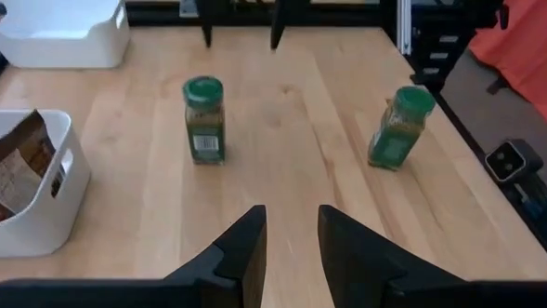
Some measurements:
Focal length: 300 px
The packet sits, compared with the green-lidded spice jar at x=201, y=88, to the left in the photo.
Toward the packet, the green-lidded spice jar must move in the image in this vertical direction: down.
